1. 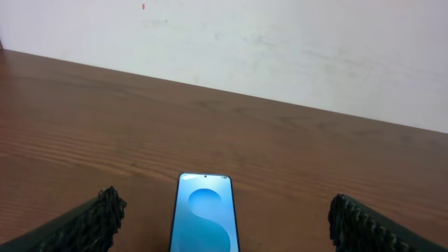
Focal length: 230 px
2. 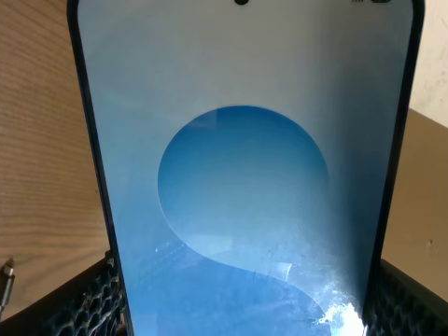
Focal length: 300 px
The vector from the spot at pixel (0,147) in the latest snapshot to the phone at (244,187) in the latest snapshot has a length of 16.7 cm.
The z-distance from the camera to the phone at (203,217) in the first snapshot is 26.8 cm.
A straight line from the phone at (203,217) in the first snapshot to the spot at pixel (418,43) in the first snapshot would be 65.3 cm long.
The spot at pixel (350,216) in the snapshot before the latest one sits 8.3 cm from the camera.
